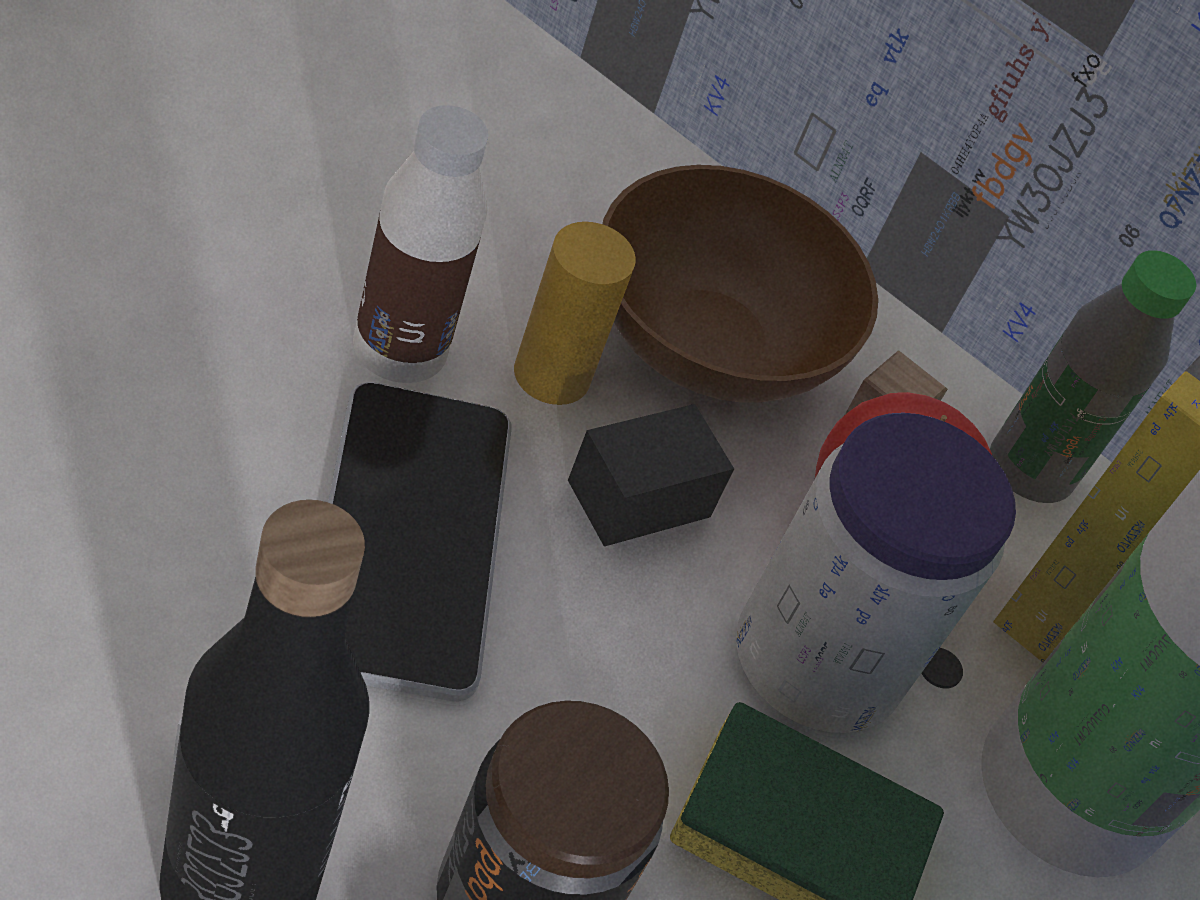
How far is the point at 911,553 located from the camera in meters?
0.72

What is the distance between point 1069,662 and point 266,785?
343 mm

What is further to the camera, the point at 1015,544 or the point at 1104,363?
the point at 1015,544

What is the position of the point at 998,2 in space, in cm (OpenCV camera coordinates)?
(25.3, -28.4, 118.9)

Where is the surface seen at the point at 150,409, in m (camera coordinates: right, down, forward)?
(-0.203, -0.018, 0.846)

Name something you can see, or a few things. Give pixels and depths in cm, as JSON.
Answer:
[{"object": "jar", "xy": [559, 810], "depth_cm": 65.4}]

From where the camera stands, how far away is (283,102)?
98.8 centimetres

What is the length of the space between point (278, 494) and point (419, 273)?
0.12 meters

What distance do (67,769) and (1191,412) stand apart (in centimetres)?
46.8

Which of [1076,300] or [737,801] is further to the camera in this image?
[1076,300]

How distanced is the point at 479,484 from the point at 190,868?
252 millimetres

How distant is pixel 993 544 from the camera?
2.415ft

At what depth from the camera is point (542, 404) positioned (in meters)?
0.90

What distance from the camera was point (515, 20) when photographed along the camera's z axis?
3.529 ft

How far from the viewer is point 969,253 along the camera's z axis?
1.31m

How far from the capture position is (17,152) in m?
0.92

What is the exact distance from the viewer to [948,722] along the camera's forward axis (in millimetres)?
847

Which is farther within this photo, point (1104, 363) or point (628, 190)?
point (628, 190)
